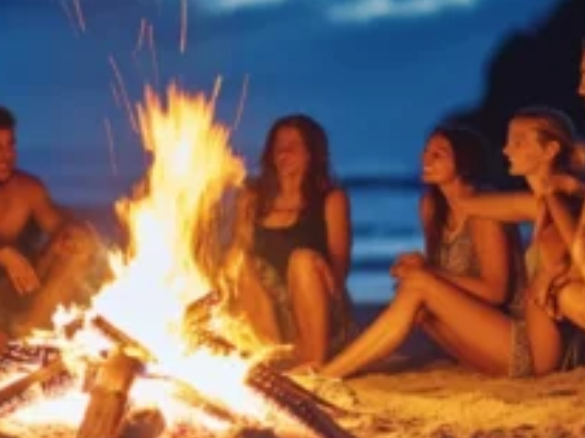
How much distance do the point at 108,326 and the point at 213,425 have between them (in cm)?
60

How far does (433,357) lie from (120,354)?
352 centimetres

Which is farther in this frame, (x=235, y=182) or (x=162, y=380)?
(x=235, y=182)

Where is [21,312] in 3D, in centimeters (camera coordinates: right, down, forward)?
(-168, 58, 851)

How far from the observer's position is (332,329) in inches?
316

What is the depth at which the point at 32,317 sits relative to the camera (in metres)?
8.31

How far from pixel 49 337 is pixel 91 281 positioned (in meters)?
2.16

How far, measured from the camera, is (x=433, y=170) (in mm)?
7797

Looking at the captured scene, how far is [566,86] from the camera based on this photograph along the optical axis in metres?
33.0

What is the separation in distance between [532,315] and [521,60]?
1135 inches

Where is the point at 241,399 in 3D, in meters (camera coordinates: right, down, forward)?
(-0.21, 0.75, 5.77)

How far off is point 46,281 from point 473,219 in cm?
254

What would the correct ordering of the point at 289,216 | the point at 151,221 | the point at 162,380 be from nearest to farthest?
the point at 162,380 < the point at 151,221 < the point at 289,216

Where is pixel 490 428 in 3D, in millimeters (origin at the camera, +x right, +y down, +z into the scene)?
(809, 866, 5884)

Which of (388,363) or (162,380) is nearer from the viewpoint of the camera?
(162,380)

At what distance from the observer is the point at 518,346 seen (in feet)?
25.1

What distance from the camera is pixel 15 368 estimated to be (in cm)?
614

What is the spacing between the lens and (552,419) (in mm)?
6062

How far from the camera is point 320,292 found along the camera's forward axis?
789cm

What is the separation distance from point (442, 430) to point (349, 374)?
2.07 meters

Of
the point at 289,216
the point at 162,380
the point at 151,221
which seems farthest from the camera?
the point at 289,216

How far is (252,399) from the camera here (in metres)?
5.72
